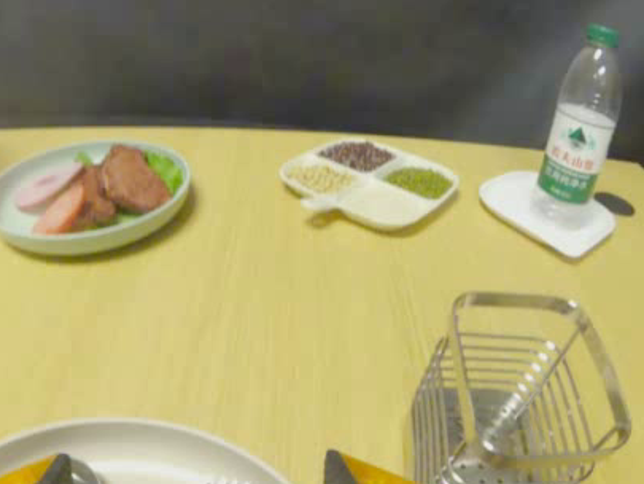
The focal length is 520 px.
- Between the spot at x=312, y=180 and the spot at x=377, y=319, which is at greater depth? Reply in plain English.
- Looks like the spot at x=312, y=180.
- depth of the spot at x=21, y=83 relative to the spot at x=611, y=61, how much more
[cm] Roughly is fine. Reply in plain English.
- Close to 28 cm.
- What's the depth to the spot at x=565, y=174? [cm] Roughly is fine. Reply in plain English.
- About 47 cm from the camera.
